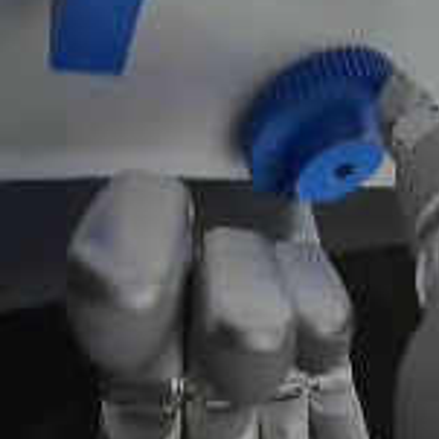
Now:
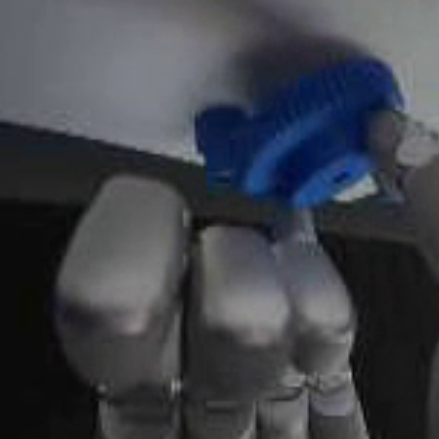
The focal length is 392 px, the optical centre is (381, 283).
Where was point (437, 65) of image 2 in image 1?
out of view
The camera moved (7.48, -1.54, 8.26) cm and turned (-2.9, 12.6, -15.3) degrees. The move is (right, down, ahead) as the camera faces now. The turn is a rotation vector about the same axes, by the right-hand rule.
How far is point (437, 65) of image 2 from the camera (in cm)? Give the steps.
In image 1: out of view, so can't triangulate
Depth by eye ≈ 13.6 cm
